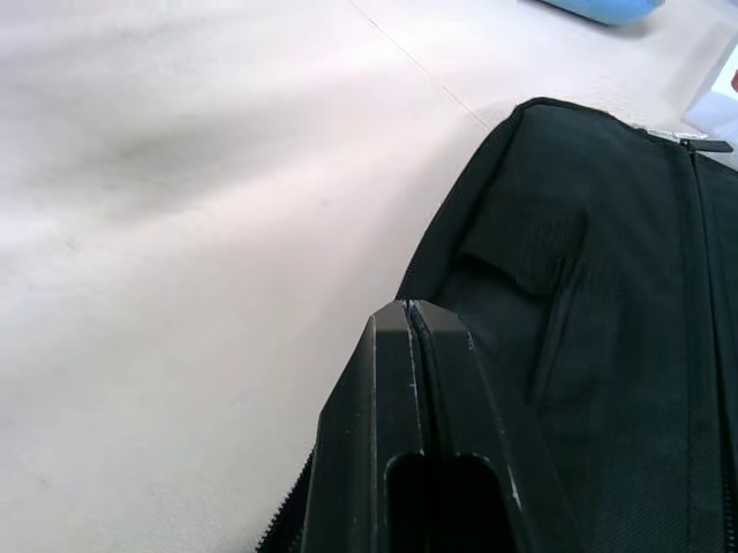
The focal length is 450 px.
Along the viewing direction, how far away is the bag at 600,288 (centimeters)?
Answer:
The bag at 600,288 sits about 15.7 cm away.
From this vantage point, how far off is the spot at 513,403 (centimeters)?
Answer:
Around 6.3 cm.
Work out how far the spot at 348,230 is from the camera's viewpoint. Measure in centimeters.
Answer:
19.1 cm from the camera.
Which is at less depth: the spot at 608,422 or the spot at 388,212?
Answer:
The spot at 608,422 sits closer.
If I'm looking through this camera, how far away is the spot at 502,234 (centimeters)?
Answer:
Around 16.8 cm.
